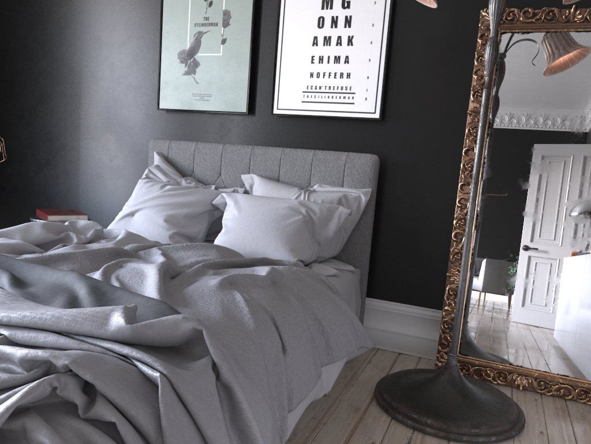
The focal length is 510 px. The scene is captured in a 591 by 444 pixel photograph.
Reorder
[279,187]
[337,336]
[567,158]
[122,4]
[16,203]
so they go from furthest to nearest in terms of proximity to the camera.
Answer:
[16,203], [122,4], [279,187], [567,158], [337,336]

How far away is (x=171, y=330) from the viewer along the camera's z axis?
1404mm

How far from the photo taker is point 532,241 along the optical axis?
2.97 meters

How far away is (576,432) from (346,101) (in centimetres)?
230

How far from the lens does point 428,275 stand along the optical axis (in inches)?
132

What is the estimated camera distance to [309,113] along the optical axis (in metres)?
3.50

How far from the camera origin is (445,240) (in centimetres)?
329

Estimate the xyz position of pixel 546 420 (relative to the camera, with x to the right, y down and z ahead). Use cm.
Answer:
(130, 97, 264)

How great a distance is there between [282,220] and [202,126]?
1.35m

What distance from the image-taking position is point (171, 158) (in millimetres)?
3814

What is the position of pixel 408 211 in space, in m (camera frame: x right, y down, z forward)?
(0.74, -0.13, 3.36)

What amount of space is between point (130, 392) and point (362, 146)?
2544 millimetres

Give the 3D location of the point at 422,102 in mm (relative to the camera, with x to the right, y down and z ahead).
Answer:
(806, -827, 3254)

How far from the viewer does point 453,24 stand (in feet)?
10.3

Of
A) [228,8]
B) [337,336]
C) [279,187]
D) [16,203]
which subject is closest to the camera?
[337,336]

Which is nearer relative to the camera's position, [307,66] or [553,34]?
[553,34]

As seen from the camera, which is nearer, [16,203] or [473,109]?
[473,109]

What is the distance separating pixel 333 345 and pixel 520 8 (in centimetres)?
225

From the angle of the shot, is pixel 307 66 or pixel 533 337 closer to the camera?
pixel 533 337

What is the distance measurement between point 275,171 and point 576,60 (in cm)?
191

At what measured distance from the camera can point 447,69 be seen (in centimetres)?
318

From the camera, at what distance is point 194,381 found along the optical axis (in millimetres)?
1317

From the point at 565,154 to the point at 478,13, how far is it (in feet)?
3.25
